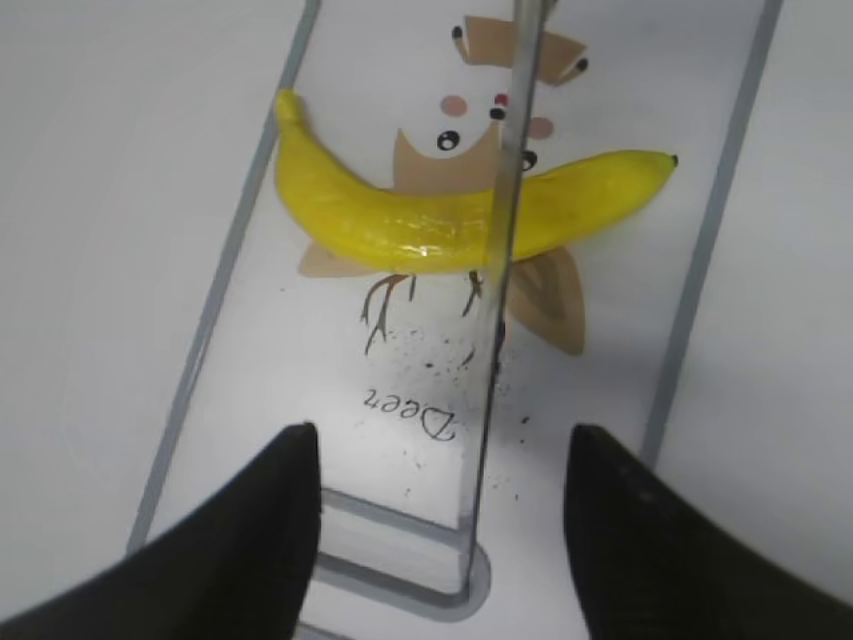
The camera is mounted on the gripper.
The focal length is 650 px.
<question>What's the planar correction from the current tool axis to the banana?</question>
<answer>left: 31 millimetres / up: 2 millimetres</answer>
<question>How far to go forward till I'm level with the banana?</question>
<answer>roughly 180 millimetres</answer>
